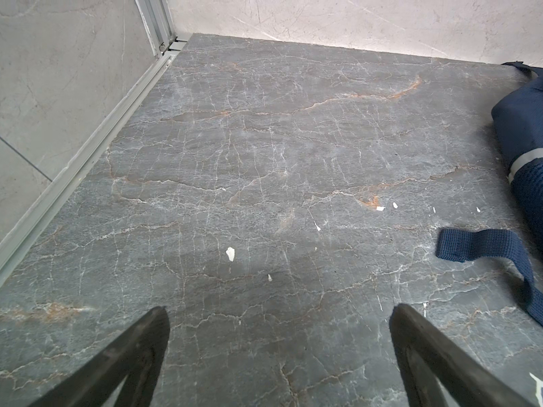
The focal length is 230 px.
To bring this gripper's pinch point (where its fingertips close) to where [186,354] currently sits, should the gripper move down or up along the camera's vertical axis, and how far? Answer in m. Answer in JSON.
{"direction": "down", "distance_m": 0.038}

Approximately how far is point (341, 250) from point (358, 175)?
73mm

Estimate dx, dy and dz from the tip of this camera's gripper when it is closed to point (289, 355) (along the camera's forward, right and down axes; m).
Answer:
(0.045, 0.008, 0.039)

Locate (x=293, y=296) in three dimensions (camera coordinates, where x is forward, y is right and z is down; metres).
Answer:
(0.158, 0.016, 0.059)

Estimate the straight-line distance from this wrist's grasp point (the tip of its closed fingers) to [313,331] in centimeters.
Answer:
6.4

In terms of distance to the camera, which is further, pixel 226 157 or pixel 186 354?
pixel 226 157

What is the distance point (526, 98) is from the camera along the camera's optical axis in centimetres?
21.3

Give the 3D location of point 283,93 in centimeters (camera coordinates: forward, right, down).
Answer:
(27.3, 1.6, -12.6)

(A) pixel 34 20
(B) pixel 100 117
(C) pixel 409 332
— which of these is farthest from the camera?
(B) pixel 100 117

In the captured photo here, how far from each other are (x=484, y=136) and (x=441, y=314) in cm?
20.0

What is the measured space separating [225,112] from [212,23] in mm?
236

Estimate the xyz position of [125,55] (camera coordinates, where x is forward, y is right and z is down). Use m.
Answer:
(0.331, -0.211, -0.202)

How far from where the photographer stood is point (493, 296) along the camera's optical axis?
6.11 inches

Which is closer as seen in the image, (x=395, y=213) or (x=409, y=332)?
(x=409, y=332)

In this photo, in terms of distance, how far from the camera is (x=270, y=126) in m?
0.244

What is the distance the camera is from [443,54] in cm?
35.2

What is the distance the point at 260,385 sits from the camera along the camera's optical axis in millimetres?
134

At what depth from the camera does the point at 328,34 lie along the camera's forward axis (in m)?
0.363

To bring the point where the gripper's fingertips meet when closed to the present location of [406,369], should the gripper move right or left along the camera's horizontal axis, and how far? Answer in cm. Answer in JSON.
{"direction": "right", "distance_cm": 4.7}

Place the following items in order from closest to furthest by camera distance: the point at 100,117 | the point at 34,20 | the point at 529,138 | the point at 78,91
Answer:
the point at 529,138, the point at 34,20, the point at 78,91, the point at 100,117

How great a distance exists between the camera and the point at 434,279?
0.161 meters

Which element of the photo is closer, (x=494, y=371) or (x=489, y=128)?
(x=494, y=371)

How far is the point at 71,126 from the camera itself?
0.903 ft

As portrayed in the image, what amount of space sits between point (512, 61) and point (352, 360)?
497 mm

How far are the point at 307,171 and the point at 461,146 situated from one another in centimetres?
16.8

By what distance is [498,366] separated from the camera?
0.446ft

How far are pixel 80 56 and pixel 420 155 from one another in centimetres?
39.9
